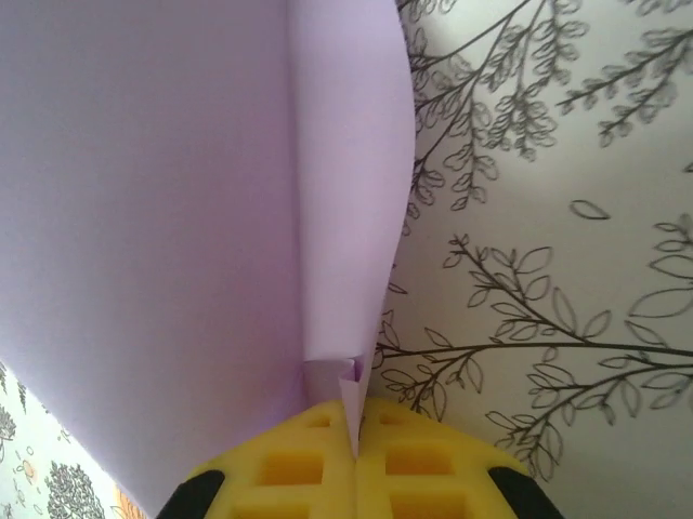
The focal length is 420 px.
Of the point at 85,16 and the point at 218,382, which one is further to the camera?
the point at 218,382

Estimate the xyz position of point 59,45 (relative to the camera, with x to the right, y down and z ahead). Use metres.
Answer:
(-0.050, -0.037, 0.072)

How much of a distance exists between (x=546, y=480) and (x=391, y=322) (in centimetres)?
4.1

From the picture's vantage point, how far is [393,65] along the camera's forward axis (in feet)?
0.252

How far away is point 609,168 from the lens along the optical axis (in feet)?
0.211

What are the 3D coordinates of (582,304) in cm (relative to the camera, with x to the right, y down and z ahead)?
(3.9, 0.8, 7.0)

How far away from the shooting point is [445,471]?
0.071 meters

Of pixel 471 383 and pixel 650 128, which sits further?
pixel 471 383

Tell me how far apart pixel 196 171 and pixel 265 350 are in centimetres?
4.3

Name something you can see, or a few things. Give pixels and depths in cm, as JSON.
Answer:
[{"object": "plane", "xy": [162, 215], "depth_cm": 8.4}]

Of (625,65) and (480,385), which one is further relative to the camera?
(480,385)

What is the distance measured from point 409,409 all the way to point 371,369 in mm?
14

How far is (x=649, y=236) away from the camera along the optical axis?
64mm

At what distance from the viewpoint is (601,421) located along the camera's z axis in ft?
0.235

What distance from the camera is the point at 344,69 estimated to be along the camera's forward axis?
0.267 ft

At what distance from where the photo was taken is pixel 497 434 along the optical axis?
0.082 metres

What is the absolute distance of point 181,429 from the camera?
0.094 metres
